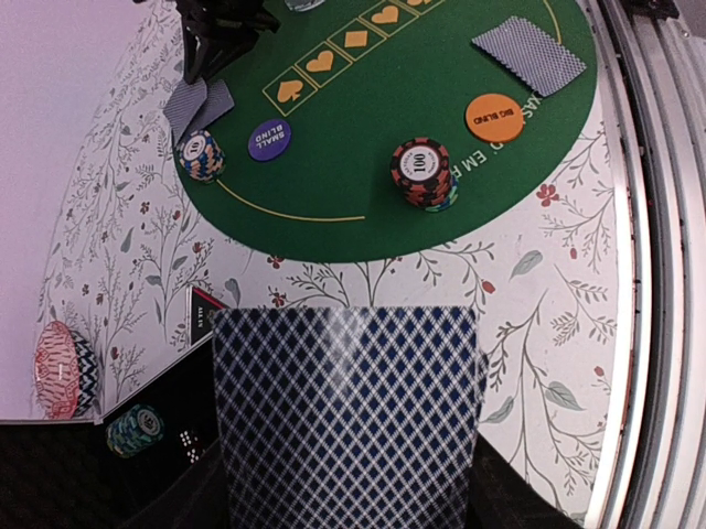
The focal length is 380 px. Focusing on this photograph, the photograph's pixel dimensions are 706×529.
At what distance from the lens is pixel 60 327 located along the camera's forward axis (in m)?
0.335

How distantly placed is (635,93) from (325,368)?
367 millimetres

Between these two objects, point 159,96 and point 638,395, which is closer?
point 638,395

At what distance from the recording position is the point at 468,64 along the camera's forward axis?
301 millimetres

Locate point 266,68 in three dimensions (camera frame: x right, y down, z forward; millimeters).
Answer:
(-94, -214, 379)

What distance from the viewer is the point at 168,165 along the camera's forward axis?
1.295 ft

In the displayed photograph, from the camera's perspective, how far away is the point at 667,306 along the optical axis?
0.212 meters

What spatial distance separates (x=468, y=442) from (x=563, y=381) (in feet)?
0.652

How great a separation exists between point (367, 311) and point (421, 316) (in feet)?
0.038

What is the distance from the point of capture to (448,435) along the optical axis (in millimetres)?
74

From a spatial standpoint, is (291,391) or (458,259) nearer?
(291,391)

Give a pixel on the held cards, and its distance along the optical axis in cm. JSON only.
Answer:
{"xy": [343, 431], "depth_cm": 7.4}

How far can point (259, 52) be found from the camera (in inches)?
15.43

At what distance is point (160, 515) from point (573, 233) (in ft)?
0.936

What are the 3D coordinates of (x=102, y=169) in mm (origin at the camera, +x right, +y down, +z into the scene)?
(-355, -129, 449)

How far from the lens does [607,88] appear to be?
26.0 cm

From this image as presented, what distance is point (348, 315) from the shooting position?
0.259ft

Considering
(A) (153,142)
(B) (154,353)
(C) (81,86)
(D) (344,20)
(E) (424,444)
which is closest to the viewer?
(E) (424,444)
